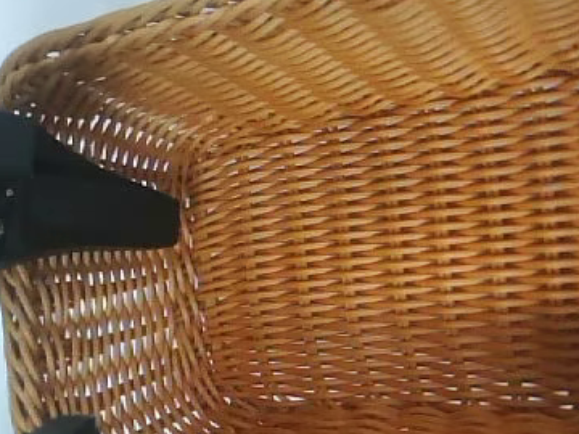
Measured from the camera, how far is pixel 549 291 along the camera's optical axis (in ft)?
0.96

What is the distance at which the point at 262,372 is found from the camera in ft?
1.24

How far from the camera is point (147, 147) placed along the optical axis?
0.38 meters

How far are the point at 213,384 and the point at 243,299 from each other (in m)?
0.04

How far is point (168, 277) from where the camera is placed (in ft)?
1.26

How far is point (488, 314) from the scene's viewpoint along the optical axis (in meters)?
0.31

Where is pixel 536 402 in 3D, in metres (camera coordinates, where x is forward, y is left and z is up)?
(0.294, -0.091, -0.069)

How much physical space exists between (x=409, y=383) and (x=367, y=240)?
0.06m

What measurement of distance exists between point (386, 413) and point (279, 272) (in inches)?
3.32

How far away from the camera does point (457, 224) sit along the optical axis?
0.32 m

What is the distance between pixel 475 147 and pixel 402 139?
0.111 feet

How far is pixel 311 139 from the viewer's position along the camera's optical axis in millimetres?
377

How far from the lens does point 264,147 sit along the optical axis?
0.40 meters

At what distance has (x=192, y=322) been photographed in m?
0.39

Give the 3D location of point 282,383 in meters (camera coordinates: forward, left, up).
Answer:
(0.374, 0.003, -0.076)

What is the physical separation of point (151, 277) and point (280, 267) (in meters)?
0.06

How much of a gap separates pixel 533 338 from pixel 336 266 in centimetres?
9.6

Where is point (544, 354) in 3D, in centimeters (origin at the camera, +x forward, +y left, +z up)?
(29.4, -9.4, -5.1)
